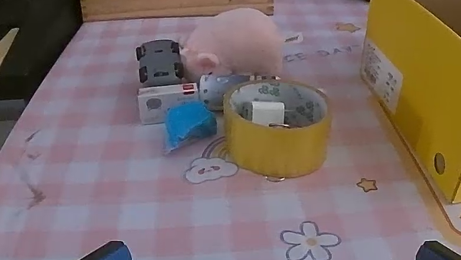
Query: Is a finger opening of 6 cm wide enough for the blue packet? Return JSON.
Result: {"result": true}
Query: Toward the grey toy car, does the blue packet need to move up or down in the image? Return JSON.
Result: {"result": "up"}
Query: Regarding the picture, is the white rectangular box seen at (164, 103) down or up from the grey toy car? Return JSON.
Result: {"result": "down"}
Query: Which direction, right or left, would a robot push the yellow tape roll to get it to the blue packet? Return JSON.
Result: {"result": "left"}
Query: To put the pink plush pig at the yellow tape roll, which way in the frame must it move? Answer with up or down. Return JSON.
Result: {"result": "down"}
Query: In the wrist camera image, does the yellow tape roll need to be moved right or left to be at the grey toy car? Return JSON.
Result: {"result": "left"}
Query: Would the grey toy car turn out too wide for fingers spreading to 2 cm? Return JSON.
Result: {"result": true}
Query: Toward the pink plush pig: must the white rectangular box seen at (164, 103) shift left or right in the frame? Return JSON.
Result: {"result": "right"}
